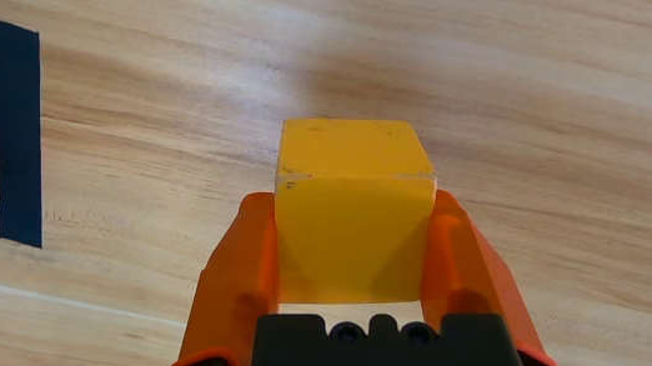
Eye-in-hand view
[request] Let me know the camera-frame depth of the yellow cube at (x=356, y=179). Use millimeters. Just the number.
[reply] 119
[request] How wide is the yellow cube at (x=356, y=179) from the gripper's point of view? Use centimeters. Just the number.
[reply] 3.9
